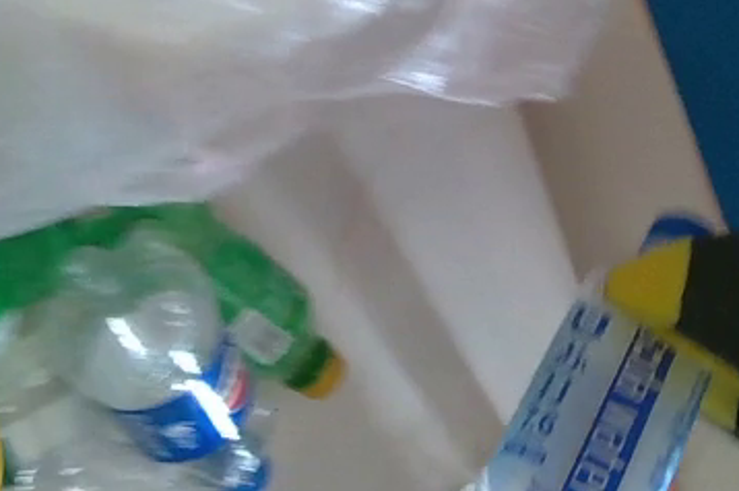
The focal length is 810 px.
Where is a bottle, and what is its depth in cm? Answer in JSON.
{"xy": [135, 335], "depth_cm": 28.9}
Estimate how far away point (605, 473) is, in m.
0.279
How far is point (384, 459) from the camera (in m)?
0.492
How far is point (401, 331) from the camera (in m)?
0.539
